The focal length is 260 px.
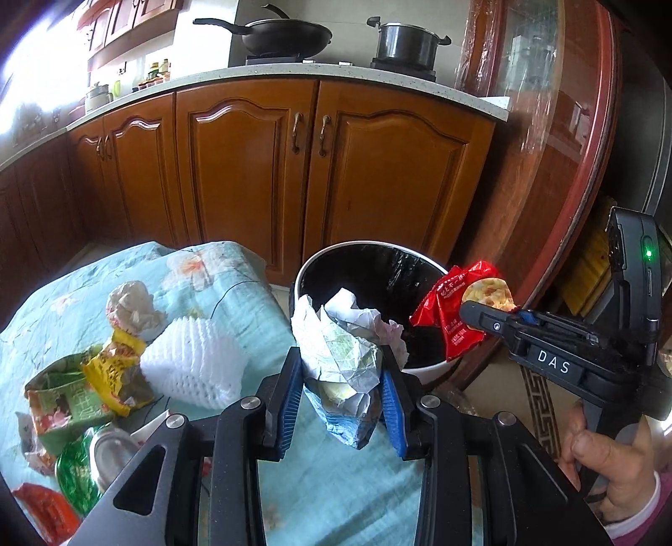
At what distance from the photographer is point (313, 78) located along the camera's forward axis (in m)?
0.479

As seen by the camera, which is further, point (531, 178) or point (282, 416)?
point (531, 178)

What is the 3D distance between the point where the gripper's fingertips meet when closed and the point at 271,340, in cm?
12.4

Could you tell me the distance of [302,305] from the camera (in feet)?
0.415

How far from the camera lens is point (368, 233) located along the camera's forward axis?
2.460 ft

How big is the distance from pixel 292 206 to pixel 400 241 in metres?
0.333

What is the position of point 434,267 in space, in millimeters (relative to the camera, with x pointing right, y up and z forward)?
(126, 26, 331)

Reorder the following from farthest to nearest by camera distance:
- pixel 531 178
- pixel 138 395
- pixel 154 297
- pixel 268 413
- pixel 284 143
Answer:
pixel 284 143 → pixel 531 178 → pixel 154 297 → pixel 138 395 → pixel 268 413

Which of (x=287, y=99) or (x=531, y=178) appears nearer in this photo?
(x=531, y=178)

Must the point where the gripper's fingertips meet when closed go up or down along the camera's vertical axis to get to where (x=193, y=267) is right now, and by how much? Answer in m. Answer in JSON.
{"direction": "up", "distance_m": 0.059}

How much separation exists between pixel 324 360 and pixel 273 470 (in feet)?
0.389

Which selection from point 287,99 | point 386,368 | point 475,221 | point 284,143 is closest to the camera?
point 386,368

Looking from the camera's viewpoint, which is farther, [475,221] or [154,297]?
[475,221]

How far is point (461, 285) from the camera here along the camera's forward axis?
0.634ft

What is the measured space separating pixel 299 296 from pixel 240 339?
0.072 m

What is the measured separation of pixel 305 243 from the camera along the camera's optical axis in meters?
0.802

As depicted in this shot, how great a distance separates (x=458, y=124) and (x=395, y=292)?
0.472 metres

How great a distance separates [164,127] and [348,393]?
3.039 ft

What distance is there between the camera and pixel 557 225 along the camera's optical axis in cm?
32.3

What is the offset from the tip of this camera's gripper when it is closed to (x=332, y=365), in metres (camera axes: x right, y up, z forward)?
(-0.003, 0.003, -0.027)

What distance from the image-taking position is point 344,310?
11.8 cm

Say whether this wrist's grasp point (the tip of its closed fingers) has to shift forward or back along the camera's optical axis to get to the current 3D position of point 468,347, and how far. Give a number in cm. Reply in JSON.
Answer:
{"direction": "forward", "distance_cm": 5.3}

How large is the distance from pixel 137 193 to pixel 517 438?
3.853ft

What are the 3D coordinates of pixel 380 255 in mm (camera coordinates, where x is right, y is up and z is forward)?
(56, 43, 360)

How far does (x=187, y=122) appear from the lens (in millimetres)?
569

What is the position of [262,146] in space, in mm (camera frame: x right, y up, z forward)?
(-212, 380, 614)

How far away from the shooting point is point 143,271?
11.16 inches
